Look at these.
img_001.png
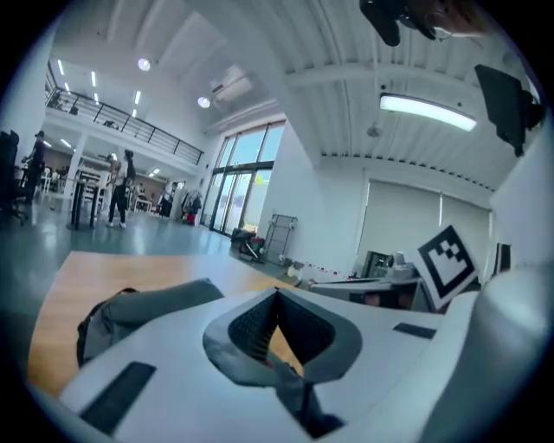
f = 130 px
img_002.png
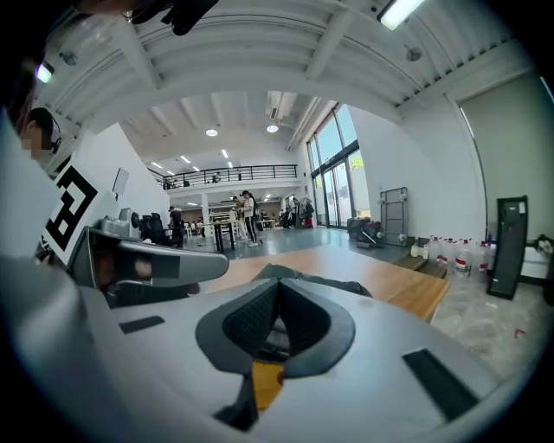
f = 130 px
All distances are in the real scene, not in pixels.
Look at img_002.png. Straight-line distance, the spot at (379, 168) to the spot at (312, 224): 13.3 feet.
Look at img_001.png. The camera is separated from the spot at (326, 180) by 8.7 feet.
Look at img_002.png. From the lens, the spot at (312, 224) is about 20.0 feet away.
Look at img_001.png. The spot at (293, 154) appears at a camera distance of 10.3 feet.
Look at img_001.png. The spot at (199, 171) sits 17.5 feet from the camera.
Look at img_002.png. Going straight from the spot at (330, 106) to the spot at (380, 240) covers 14.8 feet.
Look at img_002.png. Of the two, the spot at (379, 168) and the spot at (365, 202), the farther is the spot at (365, 202).
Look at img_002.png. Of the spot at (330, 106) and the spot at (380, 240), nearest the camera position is the spot at (380, 240).
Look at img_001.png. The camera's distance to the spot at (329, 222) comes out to 8.3 feet.
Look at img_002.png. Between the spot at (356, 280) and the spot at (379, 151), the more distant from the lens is the spot at (379, 151).
